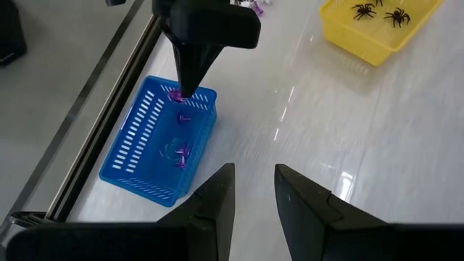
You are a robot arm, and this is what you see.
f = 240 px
[request] From the camera's view, does the blue basket @ x=141, y=169 sit to the right or to the left of the black toy spider @ x=399, y=15?
A: left
B: right
[reply] A
[request] In this image, would the yellow basket @ x=367, y=37 be right or left of the blue basket @ x=141, y=169?
A: right
B: left
[reply] A
[request] The black toy spider @ x=399, y=15 stays where it is. Does the blue basket @ x=141, y=169 need to move up or down in the image to get there?
A: up
B: down
[reply] A
[request] To drag the blue basket @ x=141, y=169 across to the yellow basket @ x=367, y=37, does it go up or down in the image?
A: up
B: down
[reply] A
